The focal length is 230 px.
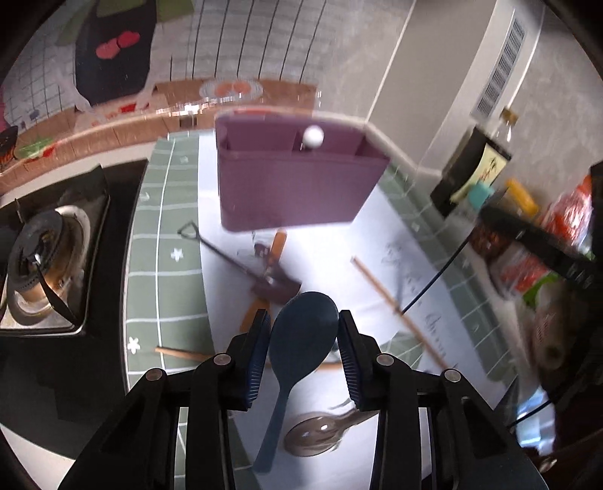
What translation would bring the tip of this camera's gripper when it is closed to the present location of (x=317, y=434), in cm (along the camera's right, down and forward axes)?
(1.2, 11.6, 2.1)

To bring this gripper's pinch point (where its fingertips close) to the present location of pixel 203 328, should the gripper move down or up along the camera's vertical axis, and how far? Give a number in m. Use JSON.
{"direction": "down", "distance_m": 0.031}

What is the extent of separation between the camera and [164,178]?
281 millimetres

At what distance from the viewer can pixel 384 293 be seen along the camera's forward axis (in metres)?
0.257

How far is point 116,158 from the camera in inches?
11.41

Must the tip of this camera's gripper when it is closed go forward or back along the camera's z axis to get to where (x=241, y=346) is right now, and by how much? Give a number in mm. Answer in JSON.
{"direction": "back", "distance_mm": 46}

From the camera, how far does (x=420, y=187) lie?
407 mm

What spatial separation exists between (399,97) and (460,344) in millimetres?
463

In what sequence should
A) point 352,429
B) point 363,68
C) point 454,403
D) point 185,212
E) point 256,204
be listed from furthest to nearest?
point 363,68 > point 185,212 > point 256,204 > point 352,429 > point 454,403

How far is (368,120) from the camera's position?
18.60 inches

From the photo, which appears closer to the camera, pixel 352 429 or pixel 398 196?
pixel 352 429

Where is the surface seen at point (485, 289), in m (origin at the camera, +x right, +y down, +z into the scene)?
(0.323, 0.061, 0.312)

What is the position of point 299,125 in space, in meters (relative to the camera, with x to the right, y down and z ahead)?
(-0.004, -0.153, 0.244)

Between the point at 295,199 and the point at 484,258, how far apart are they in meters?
0.393

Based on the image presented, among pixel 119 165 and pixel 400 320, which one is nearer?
pixel 400 320

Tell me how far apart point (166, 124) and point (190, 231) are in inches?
10.28

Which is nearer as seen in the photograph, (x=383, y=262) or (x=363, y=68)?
(x=383, y=262)

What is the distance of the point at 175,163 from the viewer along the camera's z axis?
1.008ft

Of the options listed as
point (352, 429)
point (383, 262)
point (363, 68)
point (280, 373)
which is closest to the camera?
point (280, 373)

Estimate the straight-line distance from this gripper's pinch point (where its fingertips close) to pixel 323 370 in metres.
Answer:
0.094

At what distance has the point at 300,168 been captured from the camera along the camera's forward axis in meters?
0.206

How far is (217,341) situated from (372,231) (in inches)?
9.60

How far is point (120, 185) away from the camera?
0.828 ft

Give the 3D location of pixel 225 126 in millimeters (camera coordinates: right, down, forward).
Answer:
(-82, -138, 212)

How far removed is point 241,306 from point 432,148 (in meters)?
0.403

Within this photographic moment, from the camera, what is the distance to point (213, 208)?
0.273 meters

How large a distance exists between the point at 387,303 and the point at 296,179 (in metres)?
0.168
